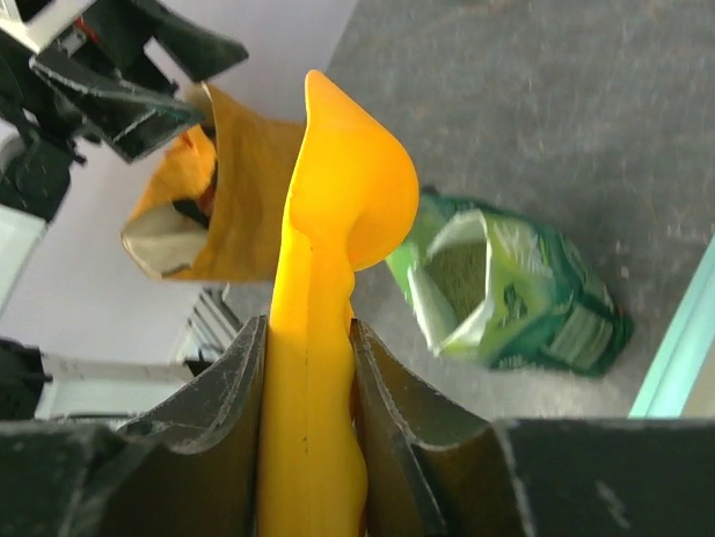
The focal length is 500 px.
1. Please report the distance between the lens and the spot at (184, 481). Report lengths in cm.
4.7cm
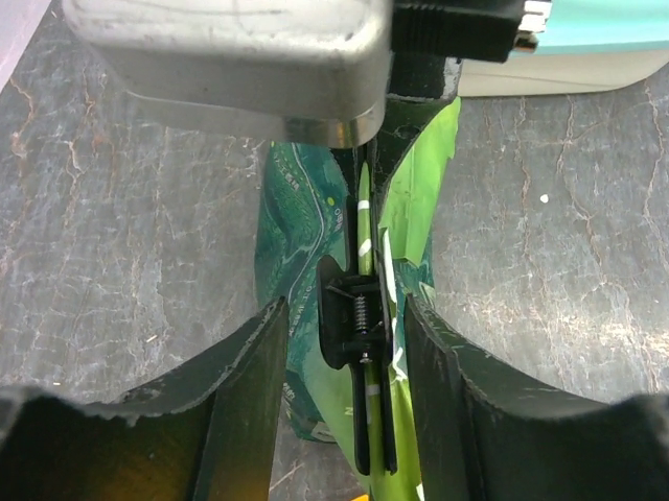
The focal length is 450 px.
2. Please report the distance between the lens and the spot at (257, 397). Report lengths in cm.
7.3cm
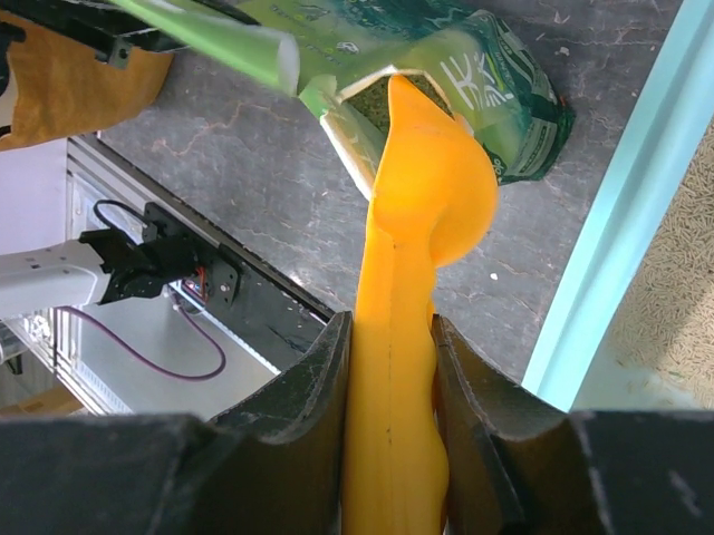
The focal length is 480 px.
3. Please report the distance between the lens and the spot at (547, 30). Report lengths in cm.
37.1cm
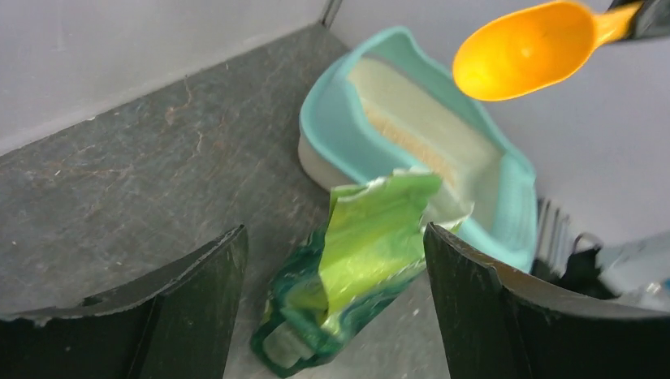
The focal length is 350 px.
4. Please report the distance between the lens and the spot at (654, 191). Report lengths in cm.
74.8cm
